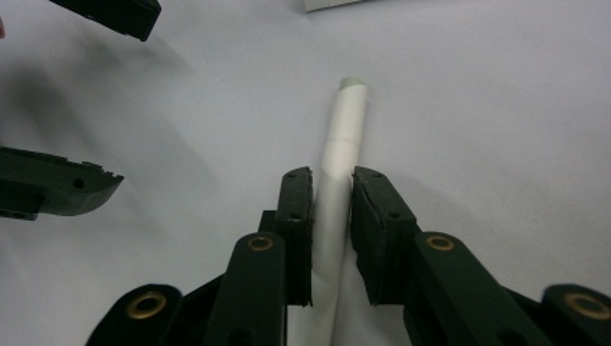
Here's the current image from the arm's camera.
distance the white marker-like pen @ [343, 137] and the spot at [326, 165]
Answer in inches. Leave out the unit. 0.4
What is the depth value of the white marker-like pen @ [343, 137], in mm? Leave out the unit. 101
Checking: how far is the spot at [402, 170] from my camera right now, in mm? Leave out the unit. 114
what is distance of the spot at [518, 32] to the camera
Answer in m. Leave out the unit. 0.129
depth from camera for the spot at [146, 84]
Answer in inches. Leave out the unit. 6.0
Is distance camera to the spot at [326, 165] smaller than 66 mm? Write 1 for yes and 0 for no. 0
